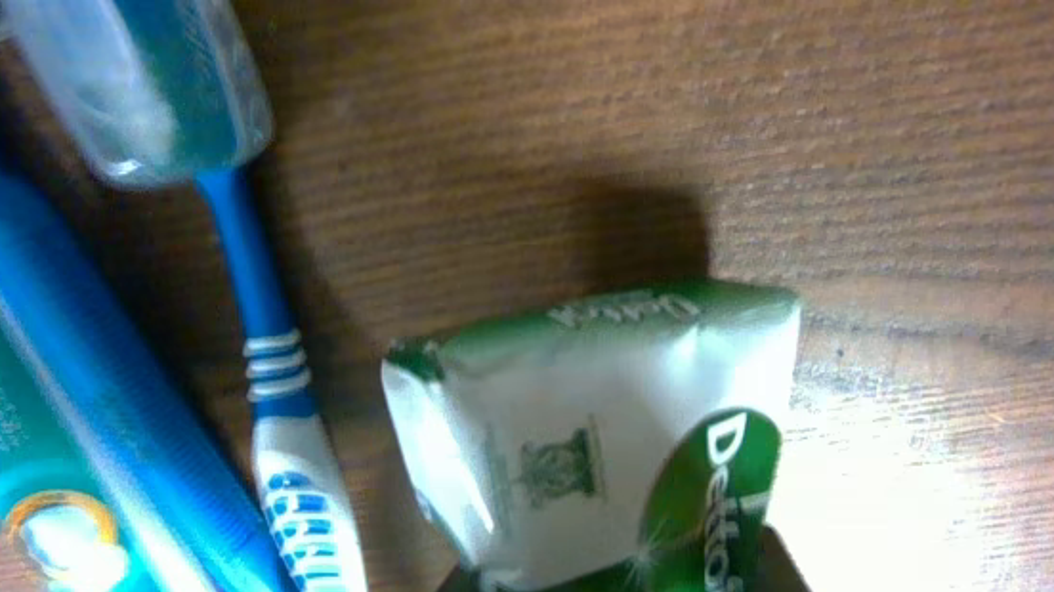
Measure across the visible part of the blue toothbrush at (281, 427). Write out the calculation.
Actual size ≈ 1.1 cm
Endpoints: (254, 435), (320, 416)
Size in pixels = sqrt((320 - 254)^2 + (435 - 416)^2) = 69 px
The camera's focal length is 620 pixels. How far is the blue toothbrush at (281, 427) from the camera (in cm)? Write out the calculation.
Distance from the camera = focal length * actual size / size in pixels = 620 * 1.1 / 69 = 9.9 cm
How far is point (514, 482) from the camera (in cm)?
6.3
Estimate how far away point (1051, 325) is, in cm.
10.9
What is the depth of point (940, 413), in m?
0.114
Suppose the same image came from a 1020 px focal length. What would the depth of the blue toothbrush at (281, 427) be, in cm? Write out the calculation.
Distance from the camera = focal length * actual size / size in pixels = 1020 * 1.1 / 69 = 16.3 cm
